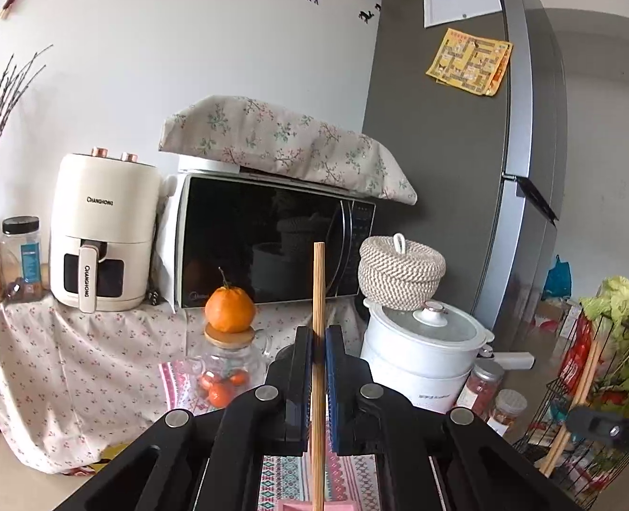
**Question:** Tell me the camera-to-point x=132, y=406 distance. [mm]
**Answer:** Roughly 501 millimeters.

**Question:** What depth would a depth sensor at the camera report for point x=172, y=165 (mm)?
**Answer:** Roughly 685 millimeters.

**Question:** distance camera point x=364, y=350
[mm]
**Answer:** Roughly 521 millimeters.

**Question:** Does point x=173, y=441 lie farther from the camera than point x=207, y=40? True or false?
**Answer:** False.

